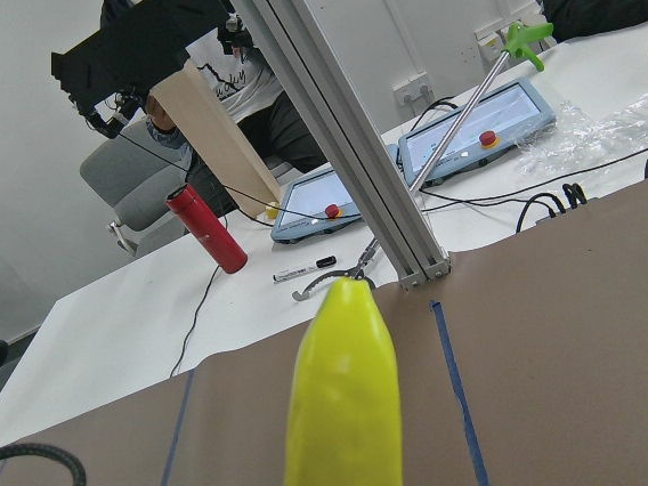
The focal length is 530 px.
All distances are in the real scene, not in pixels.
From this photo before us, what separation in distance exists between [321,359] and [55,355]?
1427 millimetres

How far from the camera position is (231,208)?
4.783ft

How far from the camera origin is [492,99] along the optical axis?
3.654 ft

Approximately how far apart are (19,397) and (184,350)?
1.740 ft

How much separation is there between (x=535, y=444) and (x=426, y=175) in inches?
24.76

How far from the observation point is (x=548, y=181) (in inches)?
33.95

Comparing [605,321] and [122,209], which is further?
[122,209]

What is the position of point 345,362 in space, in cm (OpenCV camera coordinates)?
(0.6, 3.2, 14.2)

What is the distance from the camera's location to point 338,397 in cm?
13.8

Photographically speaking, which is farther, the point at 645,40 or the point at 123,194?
the point at 123,194

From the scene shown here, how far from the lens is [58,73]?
114.6 cm

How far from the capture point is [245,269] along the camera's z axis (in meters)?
1.181

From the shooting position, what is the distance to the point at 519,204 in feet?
2.842

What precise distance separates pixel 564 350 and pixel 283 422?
13.09 inches

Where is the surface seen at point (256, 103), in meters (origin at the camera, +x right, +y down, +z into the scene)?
(-0.207, -0.427, 1.614)

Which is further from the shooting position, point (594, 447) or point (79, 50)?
point (79, 50)

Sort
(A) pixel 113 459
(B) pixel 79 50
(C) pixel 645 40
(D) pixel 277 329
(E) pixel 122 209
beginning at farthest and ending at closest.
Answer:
(E) pixel 122 209 > (B) pixel 79 50 > (C) pixel 645 40 > (D) pixel 277 329 > (A) pixel 113 459

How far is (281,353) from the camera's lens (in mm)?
747

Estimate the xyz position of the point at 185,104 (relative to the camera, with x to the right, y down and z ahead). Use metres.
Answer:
(-0.315, -0.315, 1.202)

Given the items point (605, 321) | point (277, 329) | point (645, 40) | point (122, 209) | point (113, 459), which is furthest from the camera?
point (122, 209)

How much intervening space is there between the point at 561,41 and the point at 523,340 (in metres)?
0.943

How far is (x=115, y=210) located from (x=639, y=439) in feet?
8.191

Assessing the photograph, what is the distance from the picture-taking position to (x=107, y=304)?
143.9 centimetres
